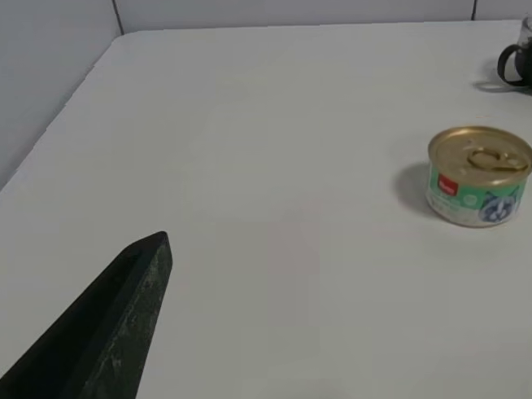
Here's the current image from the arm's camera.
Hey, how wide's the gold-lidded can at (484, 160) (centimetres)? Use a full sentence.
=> From the image, the width of the gold-lidded can at (484, 160) is estimated at 5.8 cm.
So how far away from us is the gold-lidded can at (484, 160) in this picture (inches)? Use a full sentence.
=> The gold-lidded can at (484, 160) appears at a camera distance of 13.1 in.
